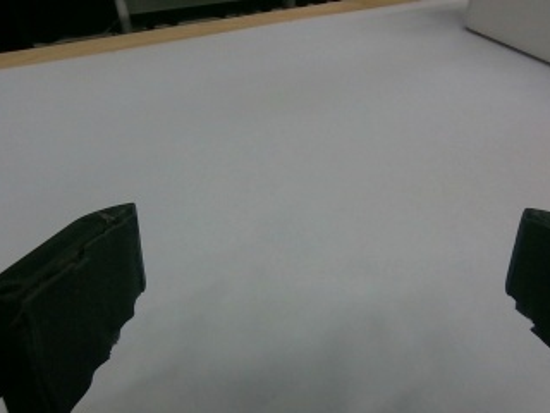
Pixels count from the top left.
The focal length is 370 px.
### For this image, determine the depth of the spot at pixel (x=361, y=76). I need it in centimeters.
33.6 cm

### For this image, determine the depth of the spot at pixel (x=105, y=308). I need it in centimeters.
7.9 cm

### For this image, determine the depth of the spot at pixel (x=36, y=241). I need it in centimeters.
19.8 cm

